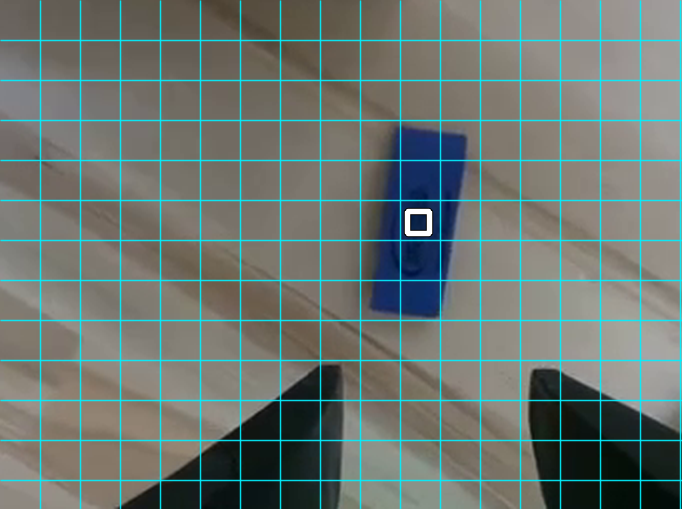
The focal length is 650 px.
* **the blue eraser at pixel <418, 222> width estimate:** 2.0 cm.
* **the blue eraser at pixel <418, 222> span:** 5.0 cm.
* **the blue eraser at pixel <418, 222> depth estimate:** 17.7 cm.
